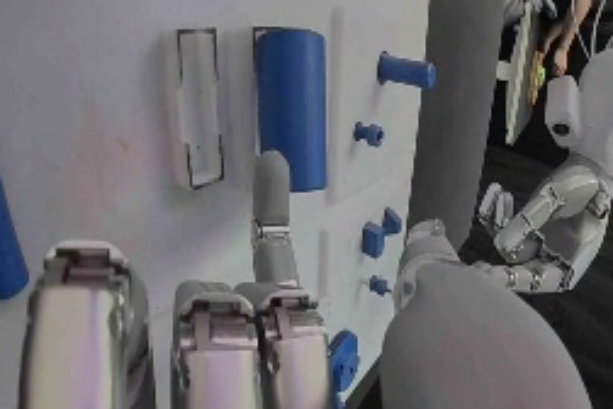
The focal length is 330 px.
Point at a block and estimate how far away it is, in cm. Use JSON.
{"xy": [293, 103], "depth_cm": 13.9}
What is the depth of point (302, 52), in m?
0.134
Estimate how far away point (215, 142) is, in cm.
13.8
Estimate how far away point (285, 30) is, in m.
0.129
